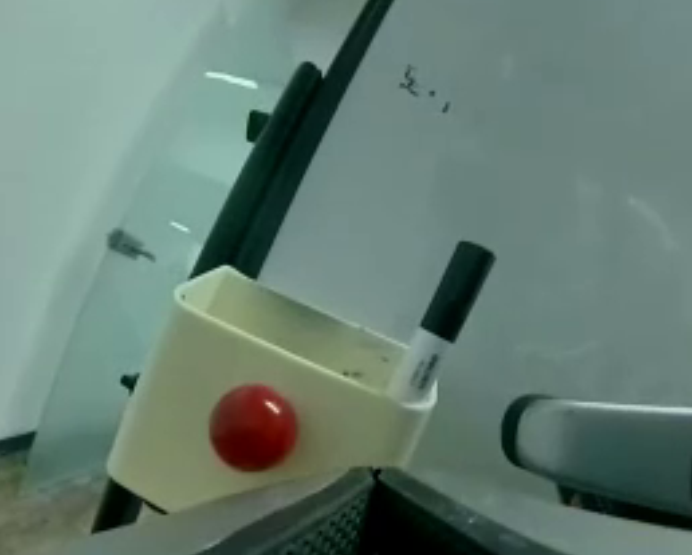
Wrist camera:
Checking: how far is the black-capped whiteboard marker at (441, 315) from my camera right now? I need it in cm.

~16.2 centimeters

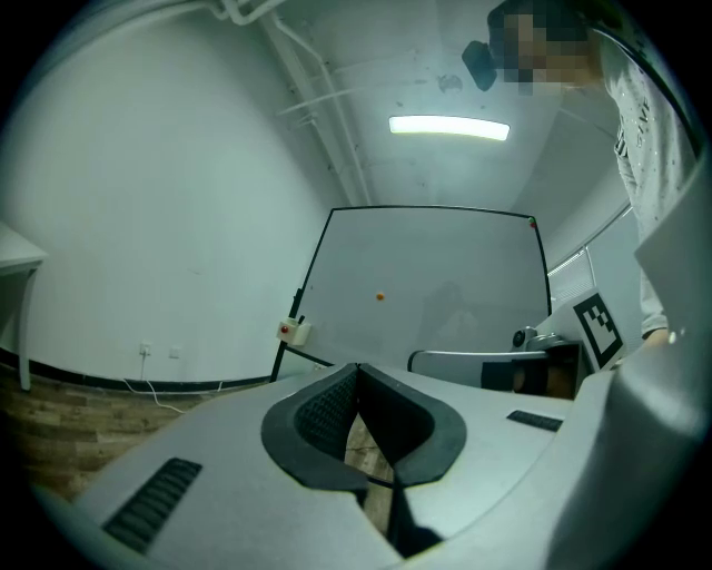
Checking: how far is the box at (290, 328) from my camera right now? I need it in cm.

~77.2 centimeters

